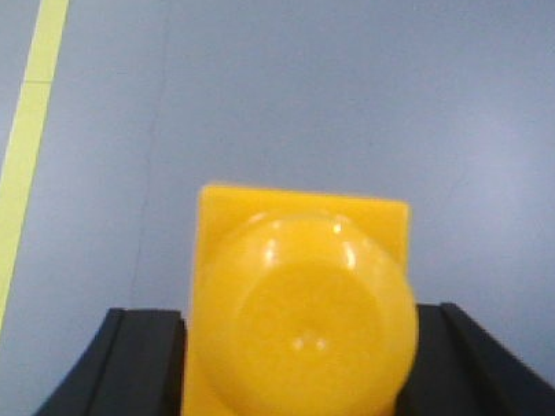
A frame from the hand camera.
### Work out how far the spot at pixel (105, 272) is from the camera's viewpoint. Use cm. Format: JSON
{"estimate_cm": 114}

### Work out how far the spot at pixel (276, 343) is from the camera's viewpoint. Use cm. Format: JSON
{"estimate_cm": 9}

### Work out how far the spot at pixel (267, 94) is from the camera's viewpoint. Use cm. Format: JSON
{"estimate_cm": 131}

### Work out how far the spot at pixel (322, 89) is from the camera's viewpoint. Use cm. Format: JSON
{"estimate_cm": 133}

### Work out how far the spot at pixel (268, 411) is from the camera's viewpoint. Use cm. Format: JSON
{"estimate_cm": 9}

